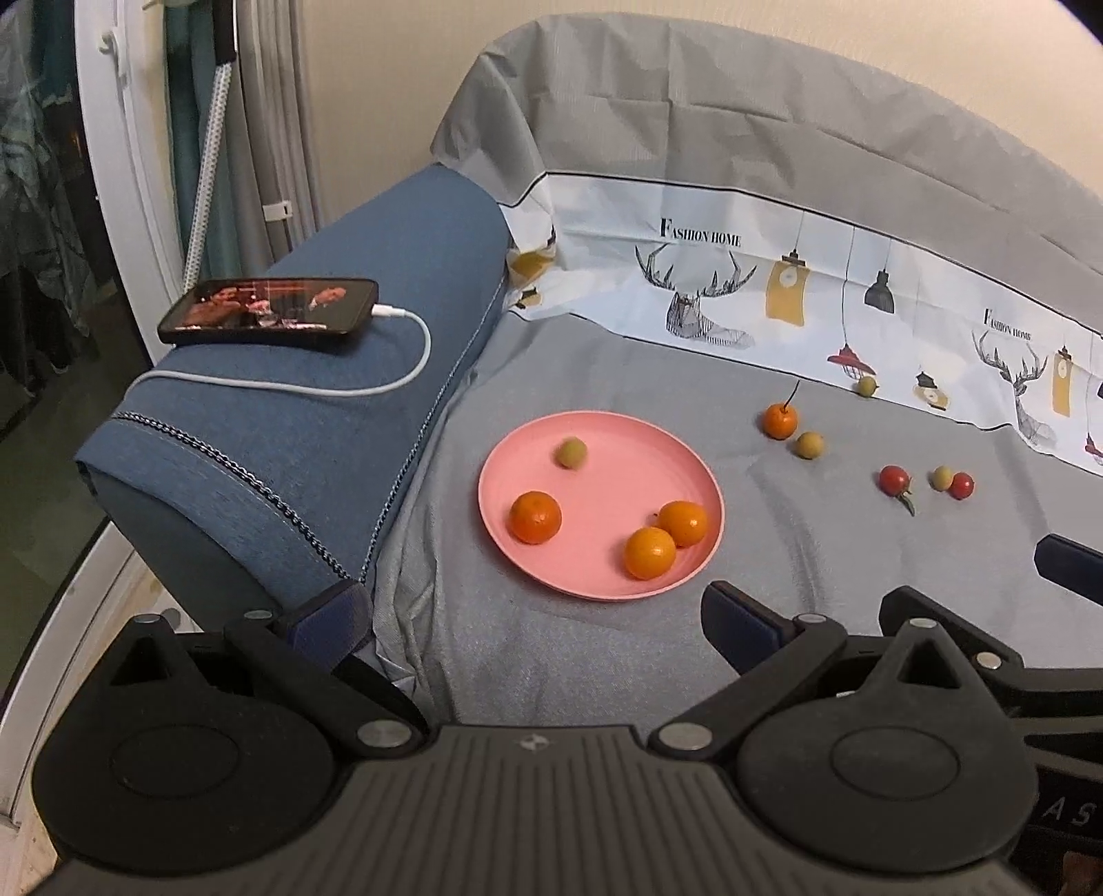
- In the wrist camera's frame, what's the left/right, up/down and forward/back translation from the yellow-green fruit at <572, 452> to the pink plate at <638, 468>? Measure in millimeters. A rough figure will do.
- Right 60 millimetres, down 14 millimetres, forward 7 millimetres.
- With the gripper fingers opening to 300 millimetres, is the pink plate at <638, 468> narrow enough to fit between them? Return a boolean.
- True
